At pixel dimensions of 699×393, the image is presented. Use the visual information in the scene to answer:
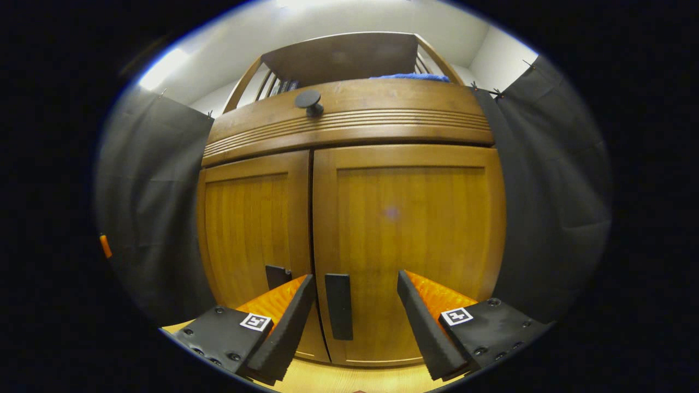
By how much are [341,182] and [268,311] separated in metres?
0.191

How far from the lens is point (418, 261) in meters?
0.207

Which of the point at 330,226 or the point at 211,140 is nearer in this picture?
the point at 330,226

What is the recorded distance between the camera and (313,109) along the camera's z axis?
23.3cm

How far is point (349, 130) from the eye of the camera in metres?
0.236

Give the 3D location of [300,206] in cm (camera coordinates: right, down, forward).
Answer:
(-7.2, 0.9, 24.2)

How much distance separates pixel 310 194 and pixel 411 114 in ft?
0.671

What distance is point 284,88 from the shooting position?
1.634 feet

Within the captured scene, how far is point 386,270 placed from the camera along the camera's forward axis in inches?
8.42

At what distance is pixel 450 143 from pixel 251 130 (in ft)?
1.128

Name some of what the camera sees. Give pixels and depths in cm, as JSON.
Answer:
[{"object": "shoe cabinet", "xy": [349, 114], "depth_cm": 24.1}]

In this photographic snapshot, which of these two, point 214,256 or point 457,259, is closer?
point 457,259

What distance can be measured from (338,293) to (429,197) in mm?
186

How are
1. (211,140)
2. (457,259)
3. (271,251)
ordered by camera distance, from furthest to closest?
(211,140) → (271,251) → (457,259)

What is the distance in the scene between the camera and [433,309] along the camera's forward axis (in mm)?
77

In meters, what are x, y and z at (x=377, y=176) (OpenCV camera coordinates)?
(0.035, -0.037, 0.225)

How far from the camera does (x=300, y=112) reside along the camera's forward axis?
10.08 inches

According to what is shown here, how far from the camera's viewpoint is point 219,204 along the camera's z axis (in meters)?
0.268
